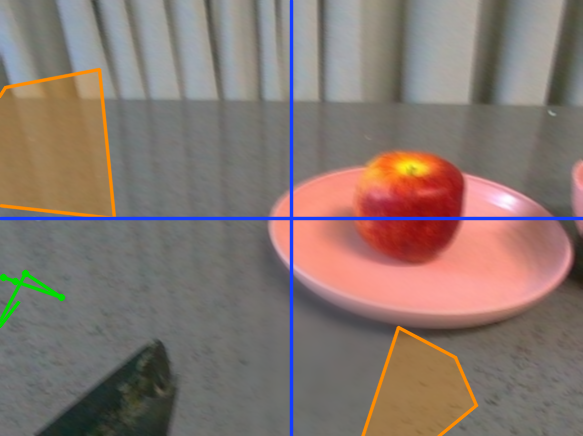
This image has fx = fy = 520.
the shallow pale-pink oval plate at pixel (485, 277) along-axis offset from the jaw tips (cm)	19.8
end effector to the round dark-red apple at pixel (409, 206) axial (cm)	19.8
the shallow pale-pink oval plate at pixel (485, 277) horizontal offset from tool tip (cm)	9.2 right
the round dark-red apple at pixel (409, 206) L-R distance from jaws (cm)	3.9 right
